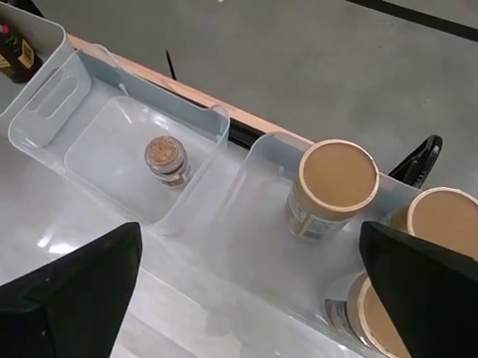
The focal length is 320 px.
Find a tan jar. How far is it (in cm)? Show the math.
Location: (336, 183)
Opposite edges: (295, 179), (367, 204)
Apparent size = sqrt((367 - 295)^2 + (204 - 179)^2) = 76 px
Real size: about 5.4 cm
Distance from the camera = focal length * real size / apparent size = 320 * 5.4 / 76 = 22.7 cm
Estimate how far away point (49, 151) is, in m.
0.407
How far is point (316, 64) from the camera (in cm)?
139.1
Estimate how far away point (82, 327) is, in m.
0.070
